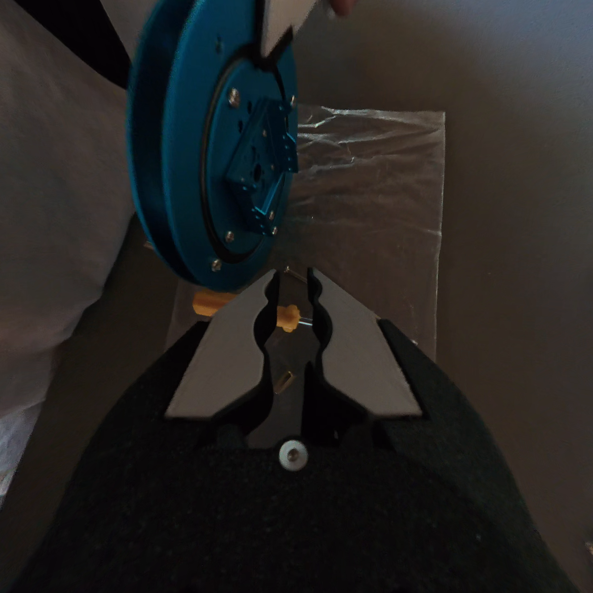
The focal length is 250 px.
Judge whether the bag at [369, 176] lies more than 10 centimetres away from the camera. Reply YES or NO.
Answer:
YES
Work out how far the disc at [208, 154] is from the camera's viewpoint. Report lengths in cm.
Answer:
approximately 8.2 centimetres
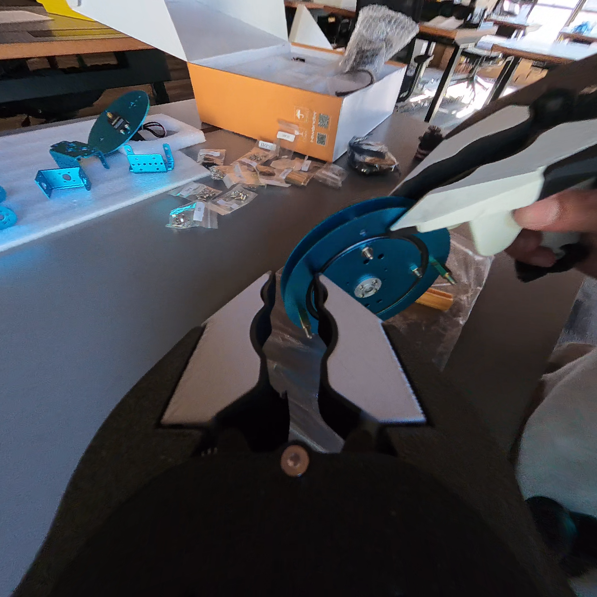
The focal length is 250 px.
Judge whether the blue disc assembly at [381, 271] lies more than 30 centimetres away from the camera. Reply YES or NO.
Answer:
NO
Work out how far point [460, 73] is from the camera's viewpoint. Report lengths in cm.
Answer:
approximately 346.1 centimetres
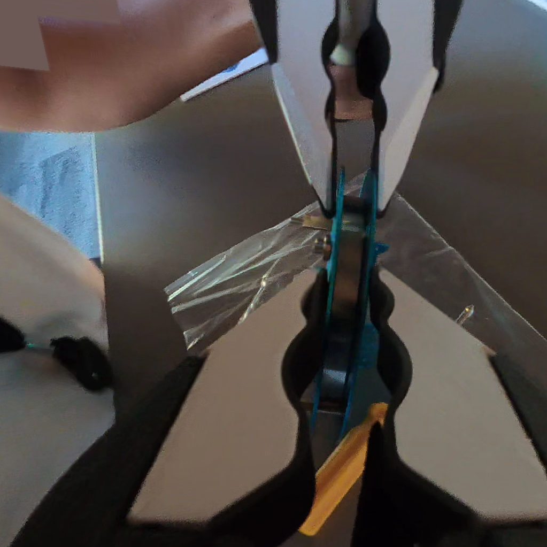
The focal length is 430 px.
Judge whether the yellow screwdriver handle at [345, 474] lies more than 7.7 centimetres away from the camera. Reply YES or NO.
Answer:
YES
Work out how far point [46, 412] is from the camera's viewpoint. Report lengths in cm.
Answer:
approximately 25.2 centimetres
